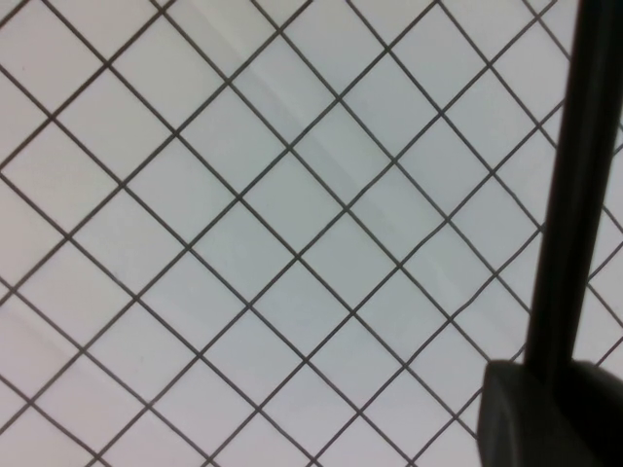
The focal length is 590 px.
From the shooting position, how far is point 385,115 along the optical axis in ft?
1.115

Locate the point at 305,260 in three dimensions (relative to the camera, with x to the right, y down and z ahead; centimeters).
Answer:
(-0.3, 0.8, 34.2)

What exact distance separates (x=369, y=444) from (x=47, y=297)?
20.6cm

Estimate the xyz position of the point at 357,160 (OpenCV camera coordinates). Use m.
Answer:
(0.028, -0.050, 0.340)

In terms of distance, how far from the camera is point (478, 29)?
0.343 m

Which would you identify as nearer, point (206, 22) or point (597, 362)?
point (206, 22)

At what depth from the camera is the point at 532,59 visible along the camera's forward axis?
352 millimetres

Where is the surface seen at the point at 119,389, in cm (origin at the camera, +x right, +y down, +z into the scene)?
(-10.7, 8.0, 33.2)

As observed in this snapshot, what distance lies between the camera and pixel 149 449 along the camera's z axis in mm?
341

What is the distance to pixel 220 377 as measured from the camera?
34.2 centimetres

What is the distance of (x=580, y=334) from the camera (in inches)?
15.00

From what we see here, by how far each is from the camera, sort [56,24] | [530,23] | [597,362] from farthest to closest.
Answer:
[597,362] → [530,23] → [56,24]

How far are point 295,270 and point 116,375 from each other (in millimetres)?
115

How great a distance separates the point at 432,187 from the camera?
1.150ft

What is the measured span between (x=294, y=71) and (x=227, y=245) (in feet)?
0.340

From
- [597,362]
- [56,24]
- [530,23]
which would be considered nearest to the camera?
[56,24]

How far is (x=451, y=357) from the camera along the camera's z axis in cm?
36.7

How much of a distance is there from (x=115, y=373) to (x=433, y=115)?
0.765ft

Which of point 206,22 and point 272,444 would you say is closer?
point 206,22

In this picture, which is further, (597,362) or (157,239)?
(597,362)

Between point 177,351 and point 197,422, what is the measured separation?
0.044 metres

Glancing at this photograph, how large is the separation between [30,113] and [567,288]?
0.282 meters

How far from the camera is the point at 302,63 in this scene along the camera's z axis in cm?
32.7
